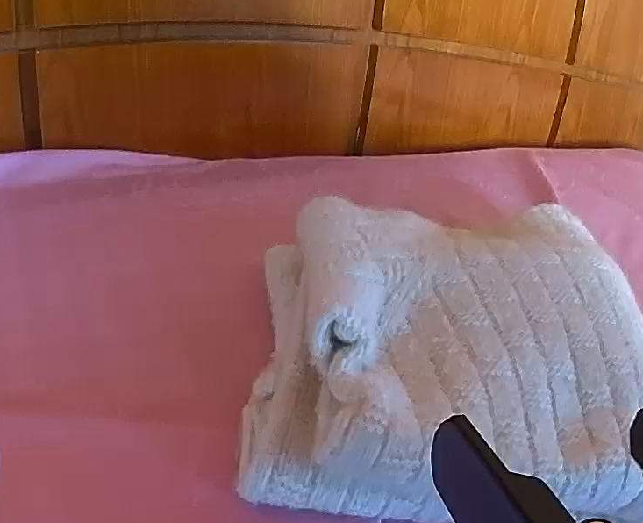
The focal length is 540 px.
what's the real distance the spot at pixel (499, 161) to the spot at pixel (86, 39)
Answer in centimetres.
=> ~50.7 cm
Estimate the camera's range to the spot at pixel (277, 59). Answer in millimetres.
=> ~587 mm
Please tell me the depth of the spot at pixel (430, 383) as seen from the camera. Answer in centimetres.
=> ~23.3 cm
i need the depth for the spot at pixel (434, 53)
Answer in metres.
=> ~0.669 m
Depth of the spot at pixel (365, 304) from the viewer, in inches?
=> ~10.4 in
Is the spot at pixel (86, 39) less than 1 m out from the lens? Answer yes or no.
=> Yes
